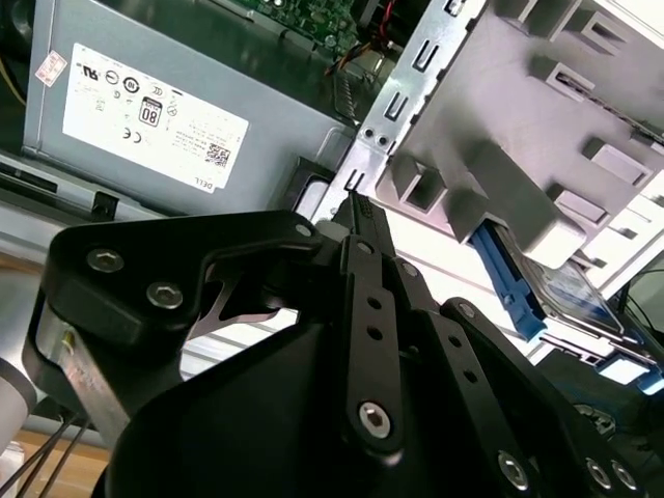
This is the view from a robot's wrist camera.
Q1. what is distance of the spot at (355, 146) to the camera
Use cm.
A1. The depth is 18.0 cm.

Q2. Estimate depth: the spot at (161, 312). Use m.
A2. 0.071 m, roughly.

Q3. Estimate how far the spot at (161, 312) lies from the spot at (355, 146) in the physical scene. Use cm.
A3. Somewhere around 12.8 cm.

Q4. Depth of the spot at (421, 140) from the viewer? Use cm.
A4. Close to 34.6 cm.

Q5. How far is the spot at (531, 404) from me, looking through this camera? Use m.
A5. I'd estimate 0.093 m.

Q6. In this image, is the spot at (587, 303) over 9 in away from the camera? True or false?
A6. true

